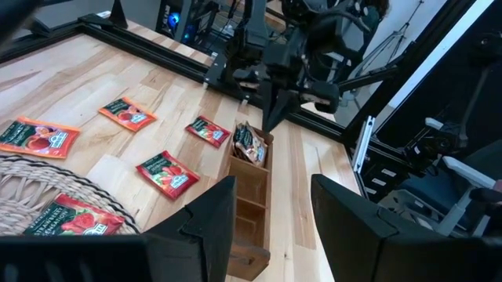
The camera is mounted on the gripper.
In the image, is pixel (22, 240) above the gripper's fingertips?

No.

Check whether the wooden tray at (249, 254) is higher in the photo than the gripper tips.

No.

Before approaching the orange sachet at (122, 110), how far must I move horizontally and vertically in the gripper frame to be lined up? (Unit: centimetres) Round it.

It's 24 centimetres left and 4 centimetres down in the gripper's frame.

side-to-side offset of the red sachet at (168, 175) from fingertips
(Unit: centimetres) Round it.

Roughly 14 centimetres left.

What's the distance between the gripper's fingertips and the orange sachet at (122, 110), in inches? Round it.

Roughly 17 inches.

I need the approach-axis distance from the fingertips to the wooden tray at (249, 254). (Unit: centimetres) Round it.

That'd be 13 centimetres.

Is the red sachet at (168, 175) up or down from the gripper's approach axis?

To aim directly at the red sachet at (168, 175), the end effector must shift, in its own frame, down.

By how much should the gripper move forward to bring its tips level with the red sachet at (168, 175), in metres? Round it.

0.25 metres.

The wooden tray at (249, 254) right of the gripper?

no

